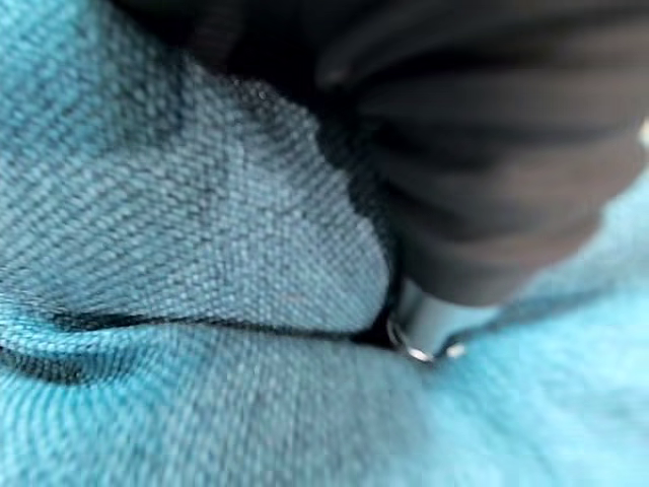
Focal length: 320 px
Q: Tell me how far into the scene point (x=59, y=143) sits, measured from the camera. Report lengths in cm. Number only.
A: 7.2
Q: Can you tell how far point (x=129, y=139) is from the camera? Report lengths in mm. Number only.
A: 75
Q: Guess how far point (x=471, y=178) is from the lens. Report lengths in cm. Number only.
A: 6.4
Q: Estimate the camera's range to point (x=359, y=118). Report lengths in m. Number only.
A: 0.077
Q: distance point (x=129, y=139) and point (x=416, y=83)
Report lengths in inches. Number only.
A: 2.6
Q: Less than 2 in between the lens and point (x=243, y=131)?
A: nope
